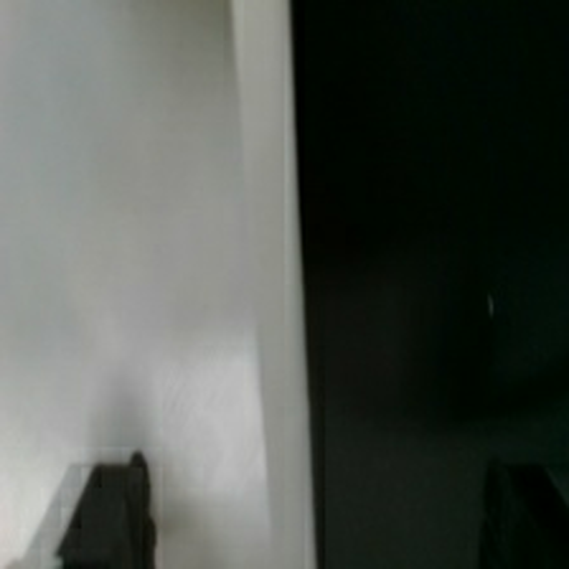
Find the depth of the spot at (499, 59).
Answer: The spot at (499, 59) is at a depth of 6.9 centimeters.
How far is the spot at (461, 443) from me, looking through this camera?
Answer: Measured from the camera, the spot at (461, 443) is 8.3 centimeters away.
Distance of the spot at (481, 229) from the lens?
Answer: The spot at (481, 229) lies at roughly 7.5 centimeters from the camera.
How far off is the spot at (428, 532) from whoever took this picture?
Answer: The camera is separated from the spot at (428, 532) by 8.6 centimeters.
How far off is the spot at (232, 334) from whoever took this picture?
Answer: The spot at (232, 334) is at a depth of 8.6 centimeters.
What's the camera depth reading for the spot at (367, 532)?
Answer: Along the camera's viewing axis, the spot at (367, 532) is 8.5 centimeters out.
